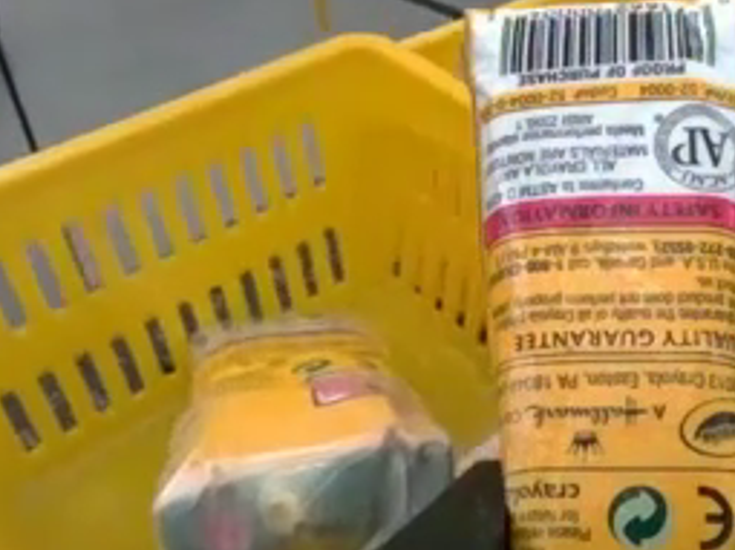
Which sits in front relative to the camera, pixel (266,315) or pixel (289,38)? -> Pixel (266,315).
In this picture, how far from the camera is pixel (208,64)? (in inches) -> Around 105.4 inches.
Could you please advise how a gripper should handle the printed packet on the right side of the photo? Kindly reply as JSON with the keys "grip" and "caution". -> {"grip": "hold it gently but firmly across its sides", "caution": "avoid squeezing hard, as the wrapper could crumple or tear"}
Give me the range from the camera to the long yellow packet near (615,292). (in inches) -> Around 3.5 inches.
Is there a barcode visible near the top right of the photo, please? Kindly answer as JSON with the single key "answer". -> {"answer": "yes"}
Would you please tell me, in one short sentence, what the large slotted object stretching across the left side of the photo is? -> It is a yellow basket.
